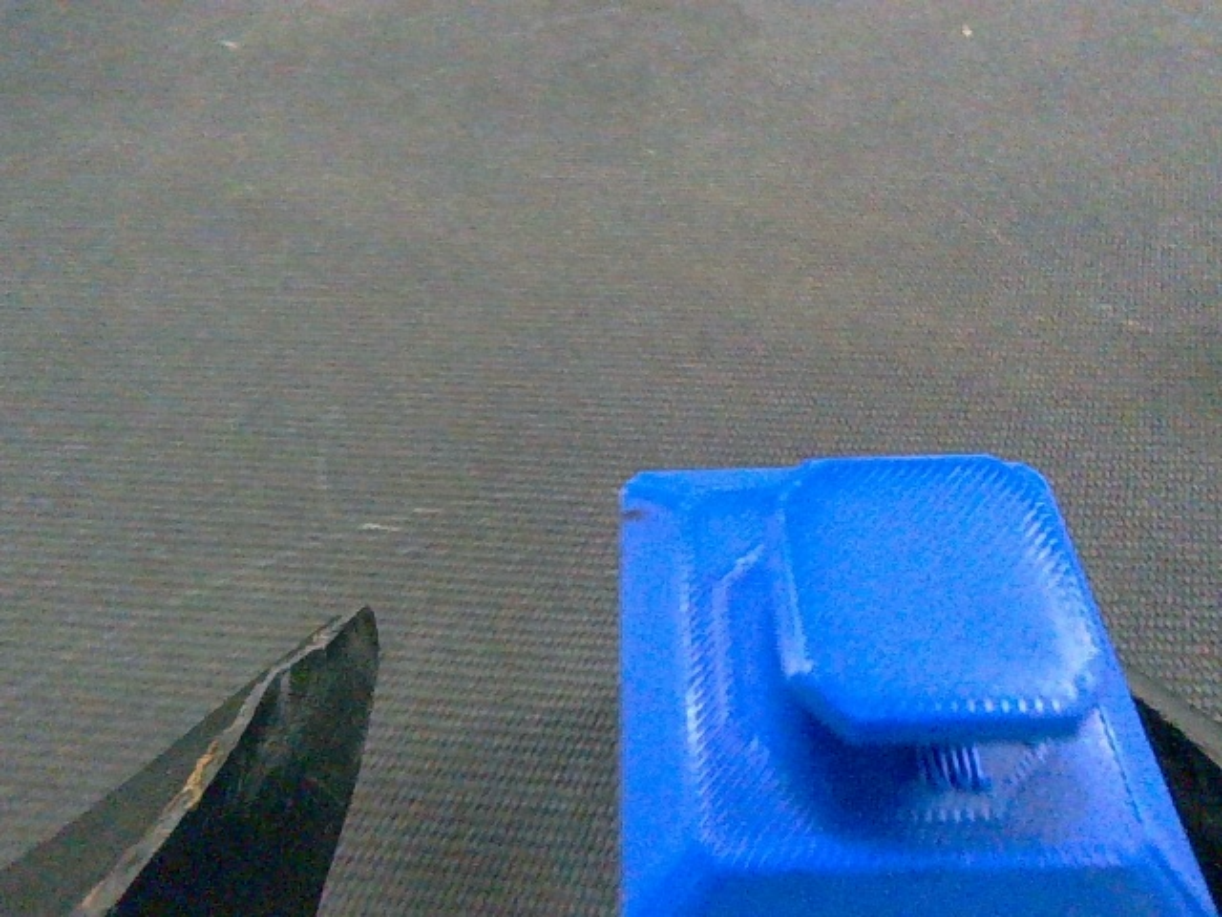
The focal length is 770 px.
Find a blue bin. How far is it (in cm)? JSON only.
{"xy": [881, 717], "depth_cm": 5.4}
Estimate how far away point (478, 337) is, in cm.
19.8
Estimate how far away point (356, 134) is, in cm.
26.0
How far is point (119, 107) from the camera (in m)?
0.272
